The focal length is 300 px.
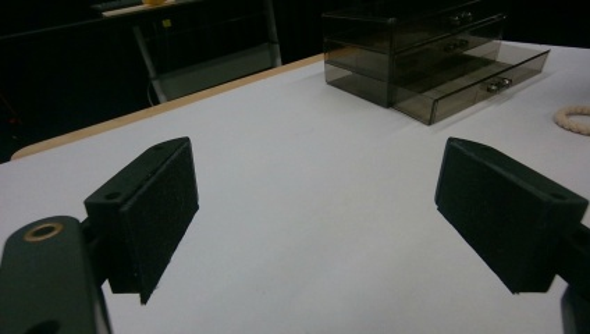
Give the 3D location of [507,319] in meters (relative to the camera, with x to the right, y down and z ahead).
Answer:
(0.116, 0.083, 0.164)

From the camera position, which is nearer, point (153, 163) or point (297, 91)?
point (153, 163)

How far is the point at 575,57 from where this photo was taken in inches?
18.01

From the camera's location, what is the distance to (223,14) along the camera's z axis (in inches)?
65.05

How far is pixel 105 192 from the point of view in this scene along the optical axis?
67 millimetres

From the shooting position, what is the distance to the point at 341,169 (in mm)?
297

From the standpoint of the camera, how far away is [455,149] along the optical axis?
98 mm

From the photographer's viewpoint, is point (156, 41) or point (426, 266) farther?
point (156, 41)

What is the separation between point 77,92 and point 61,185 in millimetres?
1525

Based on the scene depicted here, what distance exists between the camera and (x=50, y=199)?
313 millimetres

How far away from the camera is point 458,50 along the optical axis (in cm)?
41.0

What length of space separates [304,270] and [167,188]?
14.6 centimetres

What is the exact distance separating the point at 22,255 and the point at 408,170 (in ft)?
0.90

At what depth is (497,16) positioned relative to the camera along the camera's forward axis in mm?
417

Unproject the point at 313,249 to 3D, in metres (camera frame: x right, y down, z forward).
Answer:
(0.014, 0.060, 0.221)

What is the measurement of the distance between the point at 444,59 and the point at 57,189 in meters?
0.50

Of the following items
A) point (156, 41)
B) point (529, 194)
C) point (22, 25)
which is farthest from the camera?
point (156, 41)
